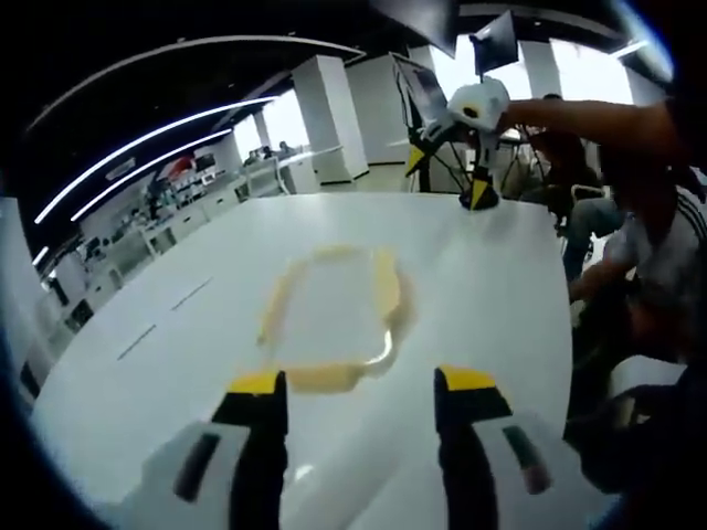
how far is it the surface at (338, 133) to the surface at (371, 400)
(Unit: centimetres) Answer in a sentence. Between the surface at (338, 133) and the surface at (371, 400), the distance is 430.4 cm.
From the camera's point of view, is the surface at (338, 133) more than 300 cm away? Yep.
how far away is the surface at (306, 98) from the camera in this shot
(Unit: centimetres) Answer in a sentence. The camera's distance to the surface at (306, 98) comes out to 350.7 cm.
Depth reading at the surface at (355, 228)? (Unit: centimetres) Answer in a sentence. The surface at (355, 228) appears at a camera distance of 45.4 cm.
From the camera, how far is the surface at (371, 400)? (Unit: centimetres) Answer in a sentence. From the viewpoint of this photo, the surface at (371, 400) is 16.8 cm away.
What's the spatial distance between the surface at (306, 98) and the surface at (221, 261)? (Unit: centimetres) Answer in a sentence. The distance from the surface at (306, 98) to the surface at (221, 261) is 439.8 cm.
